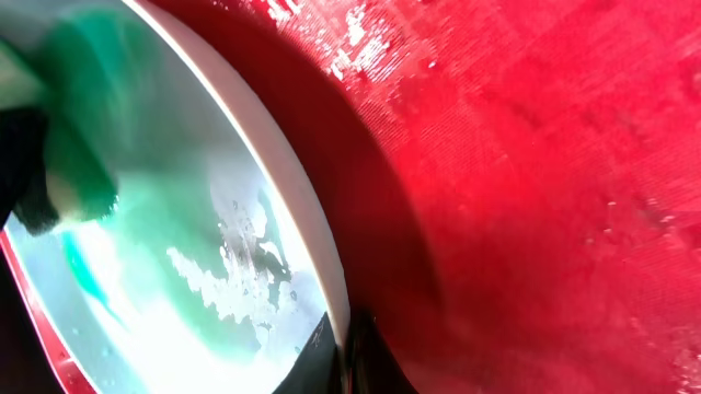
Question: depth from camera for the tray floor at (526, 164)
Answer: 6.3 cm

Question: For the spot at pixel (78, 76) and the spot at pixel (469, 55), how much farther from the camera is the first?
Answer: 5.9 cm

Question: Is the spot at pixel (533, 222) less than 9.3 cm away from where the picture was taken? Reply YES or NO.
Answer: YES

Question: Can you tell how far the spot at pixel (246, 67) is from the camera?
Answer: 8.9 cm

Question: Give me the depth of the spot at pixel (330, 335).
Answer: 7.6 cm

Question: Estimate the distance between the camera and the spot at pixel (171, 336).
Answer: 15.3 cm

